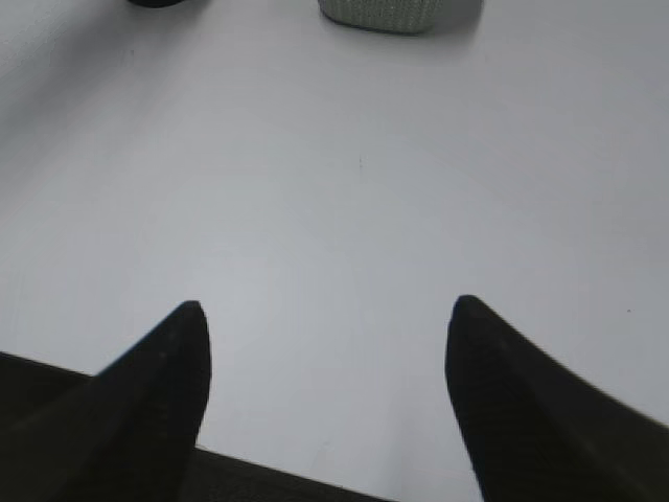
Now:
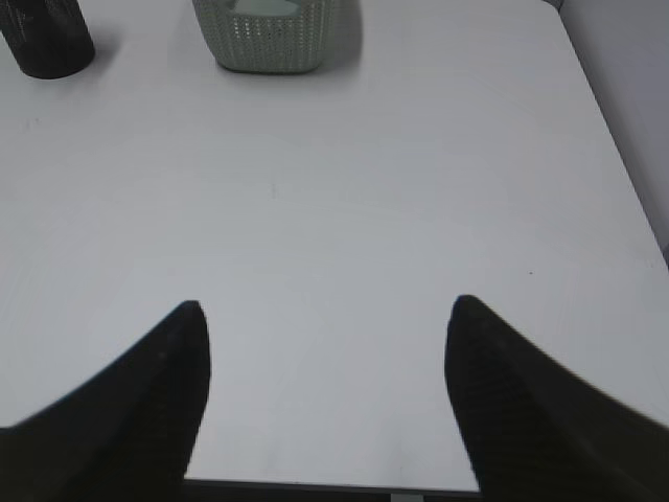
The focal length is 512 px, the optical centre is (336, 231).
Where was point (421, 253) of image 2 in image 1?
[512, 263]
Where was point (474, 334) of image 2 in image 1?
on the gripper
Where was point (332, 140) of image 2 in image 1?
[433, 117]
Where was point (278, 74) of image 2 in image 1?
[385, 32]
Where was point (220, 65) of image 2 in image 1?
[323, 14]
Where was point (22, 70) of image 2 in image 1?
out of view
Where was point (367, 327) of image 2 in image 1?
[440, 336]
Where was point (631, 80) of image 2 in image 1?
out of view
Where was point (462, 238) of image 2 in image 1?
[561, 254]
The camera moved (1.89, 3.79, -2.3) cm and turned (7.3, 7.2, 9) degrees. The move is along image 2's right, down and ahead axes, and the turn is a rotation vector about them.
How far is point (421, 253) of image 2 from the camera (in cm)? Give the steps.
Same point in image 1: (512, 263)
Lens distortion: small
With the camera's turn undone = (512, 263) rotated by (-7.3, -7.2, -9) degrees = (452, 304)
Shift in y = 304 - 253 = 51 px
Pixels from centre = 304 - 231 = 73 px
Depth = (focal length * move down - pixels from centre * move ahead) / shift = (512 * 3.79 - 73 * (-2.3)) / 51 = (1940.48 - (-167.9)) / 51 = 2108.38 / 51 = 41.3 cm
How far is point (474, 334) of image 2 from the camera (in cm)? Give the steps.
Same point in image 1: it moves with the camera, so can't triangulate
Depth by eye ~ 10.1 cm
